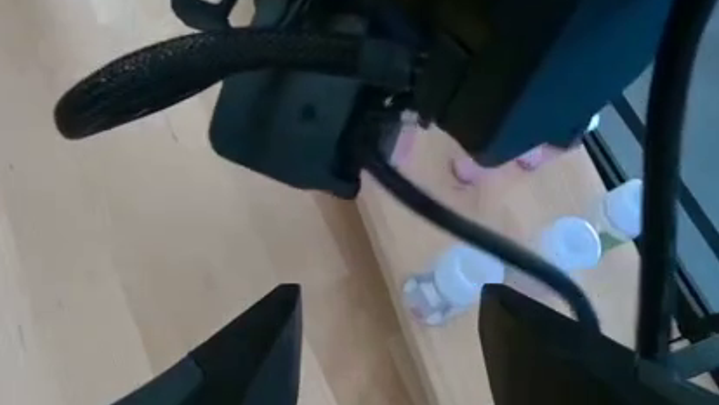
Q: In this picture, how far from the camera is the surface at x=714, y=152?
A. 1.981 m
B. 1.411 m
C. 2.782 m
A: A.
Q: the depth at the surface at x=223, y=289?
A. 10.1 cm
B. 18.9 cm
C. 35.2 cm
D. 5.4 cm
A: C.
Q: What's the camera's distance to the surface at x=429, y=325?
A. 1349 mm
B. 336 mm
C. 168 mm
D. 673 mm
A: B.
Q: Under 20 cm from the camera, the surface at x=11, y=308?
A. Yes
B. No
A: B.
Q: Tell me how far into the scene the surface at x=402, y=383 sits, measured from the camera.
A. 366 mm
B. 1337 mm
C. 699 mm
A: A.
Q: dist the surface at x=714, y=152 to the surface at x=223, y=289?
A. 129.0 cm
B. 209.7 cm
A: B.
